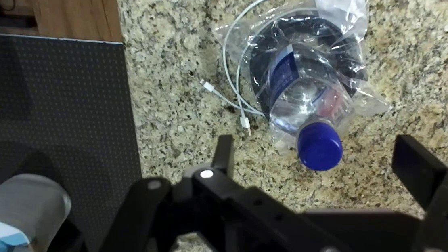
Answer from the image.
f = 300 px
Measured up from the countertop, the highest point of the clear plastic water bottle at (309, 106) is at 17.9 cm.
